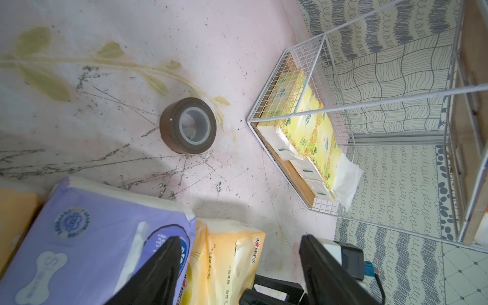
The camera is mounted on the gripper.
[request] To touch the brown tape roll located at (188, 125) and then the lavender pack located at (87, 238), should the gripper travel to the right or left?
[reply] left
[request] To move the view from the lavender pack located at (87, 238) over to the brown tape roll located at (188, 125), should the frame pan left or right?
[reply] right
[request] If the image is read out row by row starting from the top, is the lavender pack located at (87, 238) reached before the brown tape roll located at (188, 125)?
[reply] no
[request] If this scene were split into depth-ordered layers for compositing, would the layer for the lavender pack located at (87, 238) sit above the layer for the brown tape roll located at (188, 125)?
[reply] yes
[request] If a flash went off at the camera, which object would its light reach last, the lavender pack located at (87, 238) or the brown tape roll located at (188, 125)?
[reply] the brown tape roll
